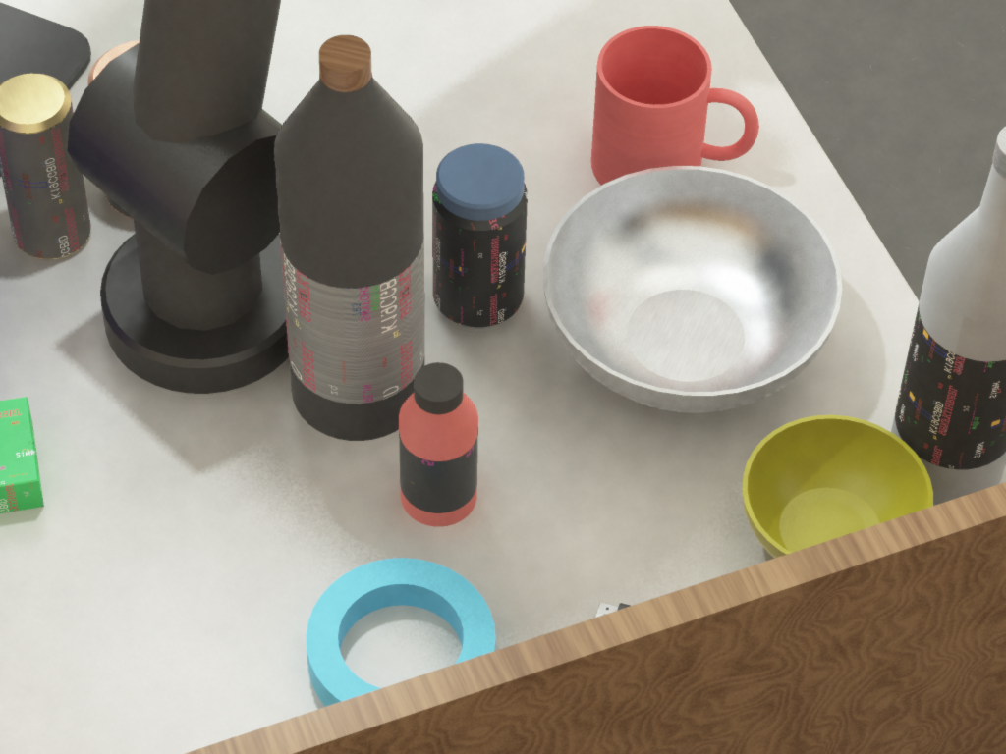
range to the surface at (x=148, y=248): 1.73 m
relative depth the surface at (x=744, y=12) wrt the mug at (x=658, y=80): 1.32 m
Euclidean the can at (x=41, y=168)–the mug at (x=658, y=80): 0.43 m
distance camera to the bowl at (x=691, y=288): 1.84 m
lens-to-can at (x=41, y=168) distance: 1.78 m
distance from camera to the surface at (x=228, y=375): 1.77 m
